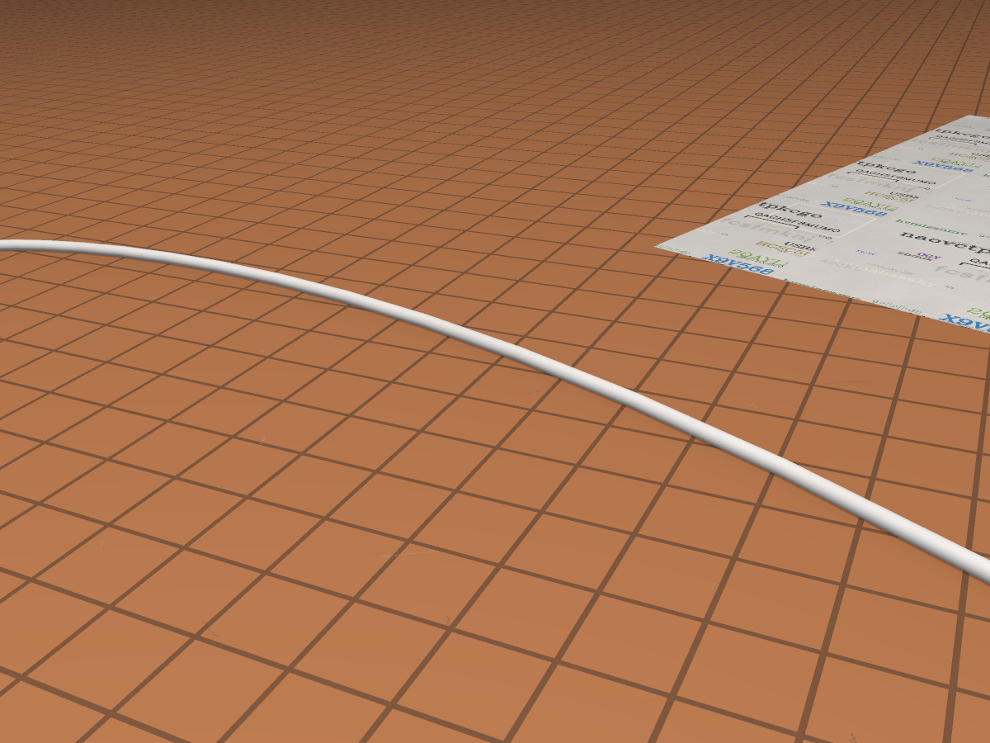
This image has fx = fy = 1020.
Please tell me the depth of the spot at pixel 911,278 as seen from the camera. In centimeters, please. No need to be exact. Number only. 35
Is the spot at pixel 582,661 nearer than 30 centimetres to the camera or not? Yes
If you stretched a string from the spot at pixel 898,62 straight to the spot at pixel 888,153, how long would it be (centimeters)? No need to be exact. Number only. 28
Which has more distance from the camera: the spot at pixel 109,213 or the spot at pixel 809,142? spot at pixel 809,142
what is distance of the spot at pixel 615,347 to the camera
In centimeters, please. No need to be exact. Number only. 31
